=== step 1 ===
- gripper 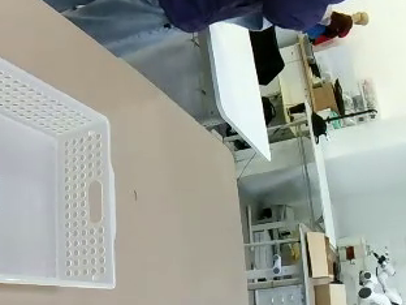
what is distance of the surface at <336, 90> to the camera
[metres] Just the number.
4.50

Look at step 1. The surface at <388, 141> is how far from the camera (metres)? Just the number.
4.09

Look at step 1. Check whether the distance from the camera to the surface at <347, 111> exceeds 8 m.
no

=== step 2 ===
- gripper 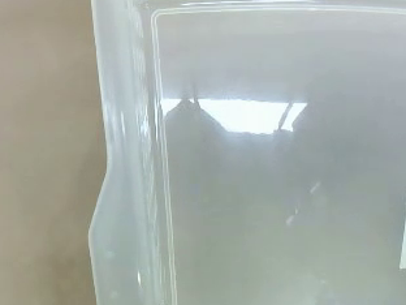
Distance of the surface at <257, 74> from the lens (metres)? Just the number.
0.18

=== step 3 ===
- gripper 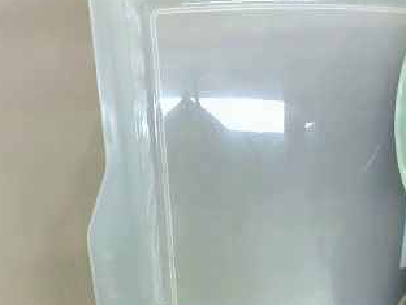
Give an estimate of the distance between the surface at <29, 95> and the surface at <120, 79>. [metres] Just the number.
0.09

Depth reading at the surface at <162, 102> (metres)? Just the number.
0.18

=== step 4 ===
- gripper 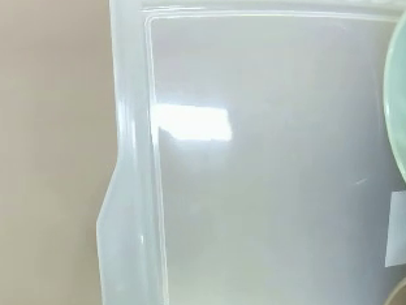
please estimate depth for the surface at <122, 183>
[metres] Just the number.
0.11

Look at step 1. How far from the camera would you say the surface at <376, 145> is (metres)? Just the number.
4.13

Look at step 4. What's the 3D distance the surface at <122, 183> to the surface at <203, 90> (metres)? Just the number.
0.10

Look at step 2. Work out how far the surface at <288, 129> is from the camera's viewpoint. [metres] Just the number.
0.19

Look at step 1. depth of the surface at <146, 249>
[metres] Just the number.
0.75

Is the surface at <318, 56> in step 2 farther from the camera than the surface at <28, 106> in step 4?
no

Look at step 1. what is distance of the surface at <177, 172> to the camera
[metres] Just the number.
0.93

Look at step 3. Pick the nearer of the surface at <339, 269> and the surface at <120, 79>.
surface at <120, 79>

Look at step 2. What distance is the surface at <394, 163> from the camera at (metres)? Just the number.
0.19

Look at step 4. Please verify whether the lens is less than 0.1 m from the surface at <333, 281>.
no

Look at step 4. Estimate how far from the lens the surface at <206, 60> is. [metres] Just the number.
0.21

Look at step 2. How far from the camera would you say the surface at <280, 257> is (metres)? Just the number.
0.20

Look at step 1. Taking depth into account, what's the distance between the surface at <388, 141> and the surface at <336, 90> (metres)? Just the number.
0.74

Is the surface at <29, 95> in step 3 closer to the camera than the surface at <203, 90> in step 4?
yes

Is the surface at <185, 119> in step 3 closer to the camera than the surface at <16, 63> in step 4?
yes

